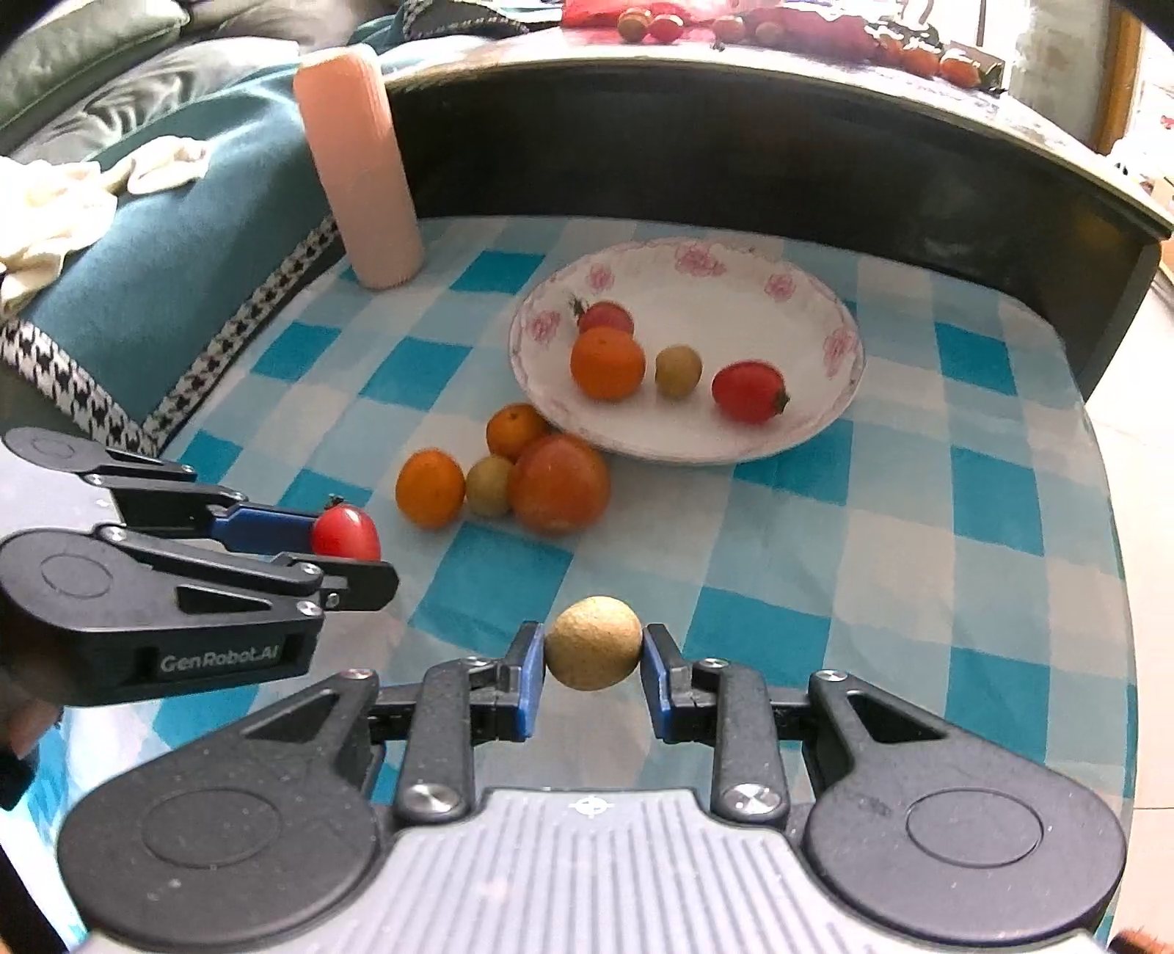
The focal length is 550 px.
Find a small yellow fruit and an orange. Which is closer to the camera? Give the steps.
Small yellow fruit: pixel (596, 637), depth ≈ 13.4 cm
Orange: pixel (430, 485), depth ≈ 23.0 cm
Compare the depths: 13.4 < 23.0
Closer: small yellow fruit
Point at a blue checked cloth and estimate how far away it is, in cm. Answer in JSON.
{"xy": [931, 548], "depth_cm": 21.3}
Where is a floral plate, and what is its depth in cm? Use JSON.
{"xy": [715, 299], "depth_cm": 30.8}
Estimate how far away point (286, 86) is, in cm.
31.8
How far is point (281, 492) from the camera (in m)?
0.269
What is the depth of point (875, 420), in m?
0.258
